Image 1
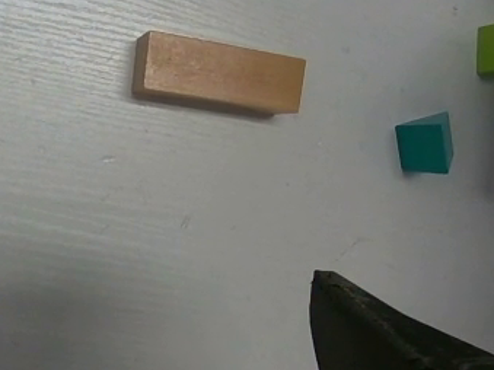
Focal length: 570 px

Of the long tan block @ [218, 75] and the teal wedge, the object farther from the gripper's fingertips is the teal wedge.
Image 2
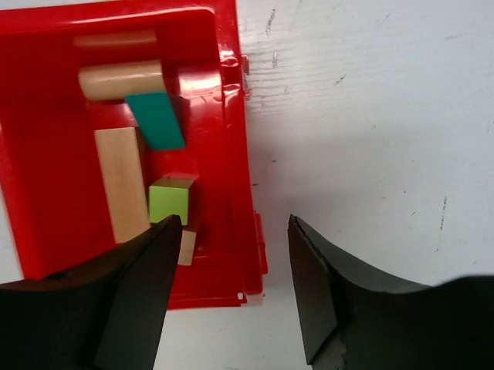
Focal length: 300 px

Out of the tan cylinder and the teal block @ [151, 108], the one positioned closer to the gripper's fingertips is the teal block.
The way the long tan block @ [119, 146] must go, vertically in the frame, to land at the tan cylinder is up.
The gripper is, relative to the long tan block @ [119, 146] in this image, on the right.
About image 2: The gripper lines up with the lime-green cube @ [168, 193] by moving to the left.
